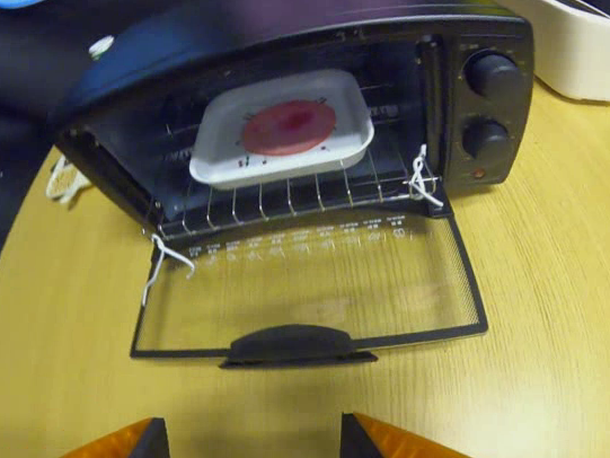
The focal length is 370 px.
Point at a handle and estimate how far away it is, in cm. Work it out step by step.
Position in the image: (298, 345)
Edge pixels: (230, 347), (356, 343)
Apparent span = √((356 − 230)² + (347 − 343)²) = 126 px
Real span ≈ 9.8 cm
Depth = focal length × real span ÷ apparent span = 370 × 9.8 ÷ 126 = 28.8 cm
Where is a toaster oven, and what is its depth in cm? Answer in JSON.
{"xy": [301, 102], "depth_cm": 31.3}
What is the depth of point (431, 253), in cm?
27.4
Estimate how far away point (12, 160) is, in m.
0.76
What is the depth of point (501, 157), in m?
0.21
